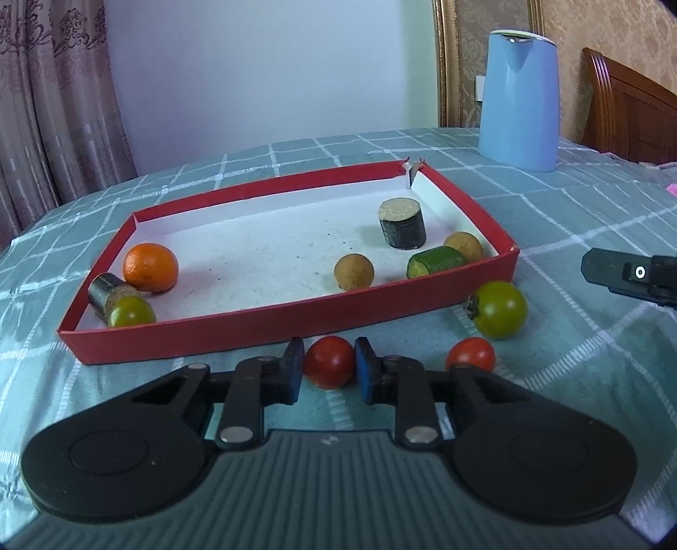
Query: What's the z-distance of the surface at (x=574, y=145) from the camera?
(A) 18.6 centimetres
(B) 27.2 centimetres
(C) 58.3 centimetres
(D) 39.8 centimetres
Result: C
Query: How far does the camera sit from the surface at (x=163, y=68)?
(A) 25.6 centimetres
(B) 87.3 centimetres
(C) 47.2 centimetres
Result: B
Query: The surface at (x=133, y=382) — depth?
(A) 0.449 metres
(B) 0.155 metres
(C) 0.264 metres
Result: B
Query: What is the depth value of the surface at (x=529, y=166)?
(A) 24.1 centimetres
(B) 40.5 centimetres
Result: B
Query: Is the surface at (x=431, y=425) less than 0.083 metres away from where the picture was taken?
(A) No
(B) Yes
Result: B
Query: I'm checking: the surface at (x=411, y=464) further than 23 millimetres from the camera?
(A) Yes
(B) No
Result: A
